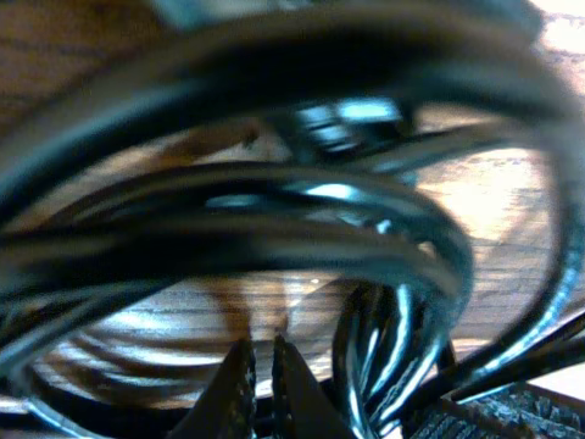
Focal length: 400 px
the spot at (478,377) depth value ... 107 millimetres
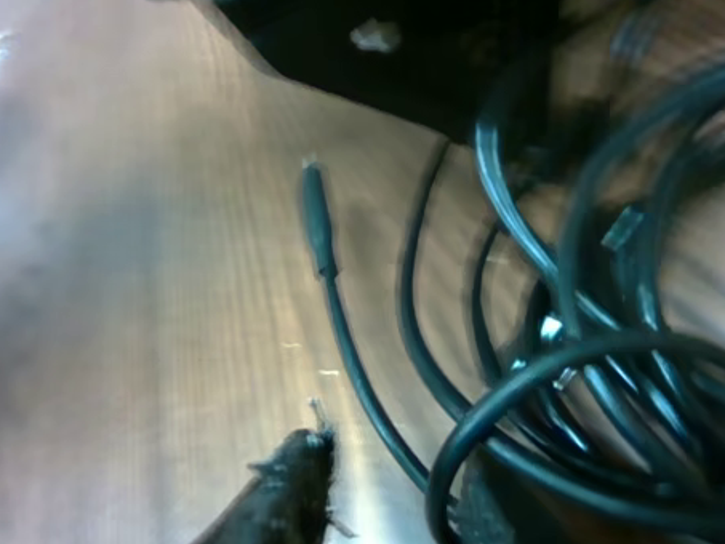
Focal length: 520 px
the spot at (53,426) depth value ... 226 millimetres
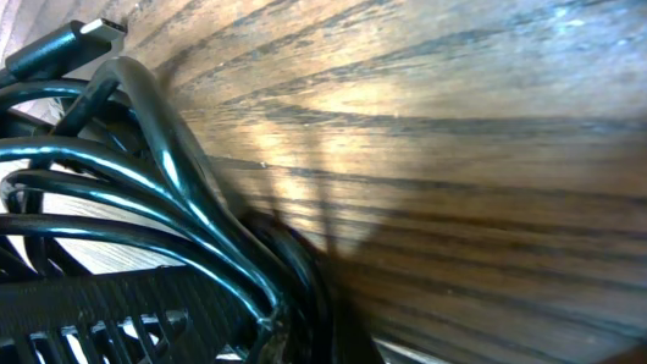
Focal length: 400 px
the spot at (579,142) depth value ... 48 millimetres
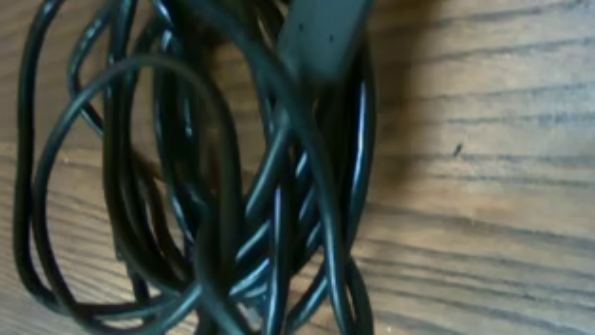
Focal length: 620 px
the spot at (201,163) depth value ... 162 millimetres
